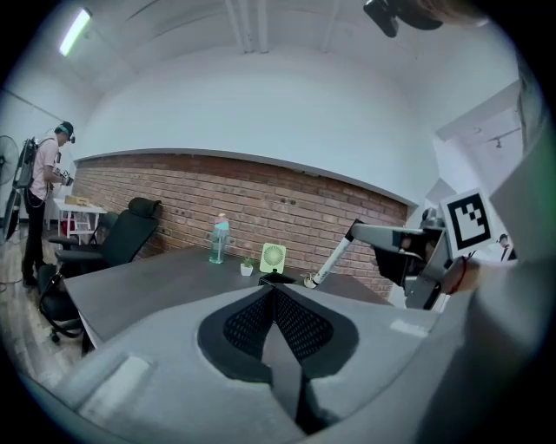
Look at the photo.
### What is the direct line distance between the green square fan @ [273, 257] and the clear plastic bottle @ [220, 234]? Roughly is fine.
32cm

